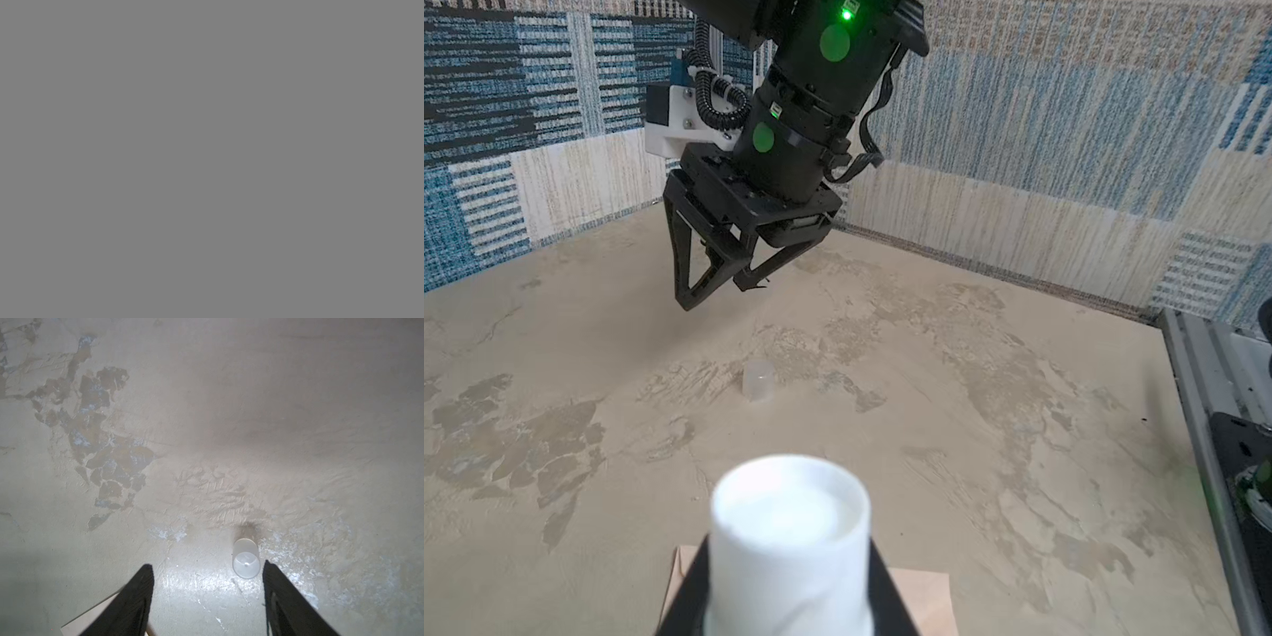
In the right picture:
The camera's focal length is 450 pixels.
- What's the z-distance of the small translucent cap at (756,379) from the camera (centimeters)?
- In this image, the depth of the small translucent cap at (756,379) is roughly 39.6 centimeters.
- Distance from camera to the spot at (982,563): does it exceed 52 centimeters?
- nope
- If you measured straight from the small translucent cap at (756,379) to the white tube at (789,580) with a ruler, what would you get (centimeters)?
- The small translucent cap at (756,379) and the white tube at (789,580) sit about 34.7 centimeters from each other.
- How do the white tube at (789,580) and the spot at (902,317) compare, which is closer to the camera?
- Comparing the white tube at (789,580) with the spot at (902,317), the nearer to the camera is the white tube at (789,580).
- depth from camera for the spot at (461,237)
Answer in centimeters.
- The spot at (461,237) sits 47.3 centimeters from the camera.
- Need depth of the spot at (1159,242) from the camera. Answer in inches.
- The distance between the lens and the spot at (1159,242) is 23.9 inches.
